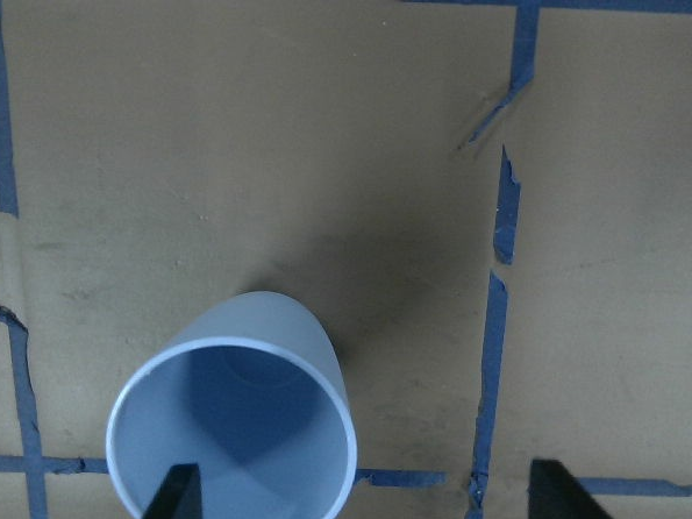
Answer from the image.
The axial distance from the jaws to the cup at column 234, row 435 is 76 millimetres.
